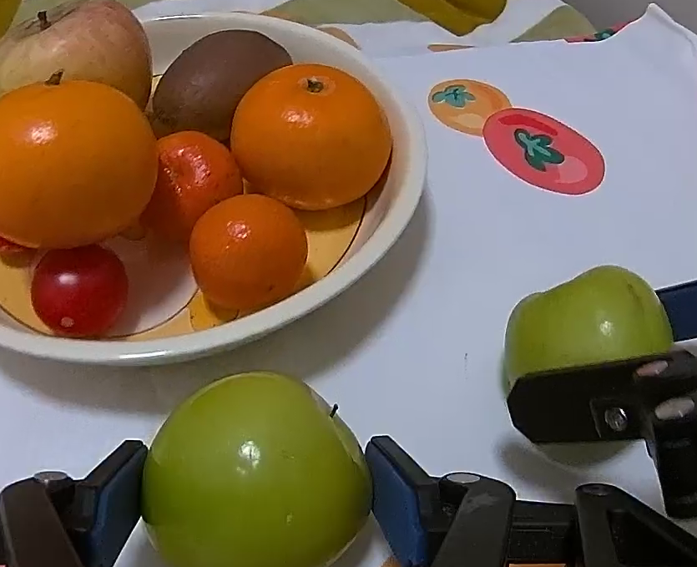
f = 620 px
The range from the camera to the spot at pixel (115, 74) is 8.5 inches.
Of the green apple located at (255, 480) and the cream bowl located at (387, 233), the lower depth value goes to the green apple.
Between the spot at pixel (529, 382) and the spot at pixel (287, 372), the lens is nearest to the spot at pixel (529, 382).
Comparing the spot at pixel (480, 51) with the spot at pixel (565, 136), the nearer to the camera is the spot at pixel (565, 136).
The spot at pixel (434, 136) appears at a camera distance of 11.0 inches.
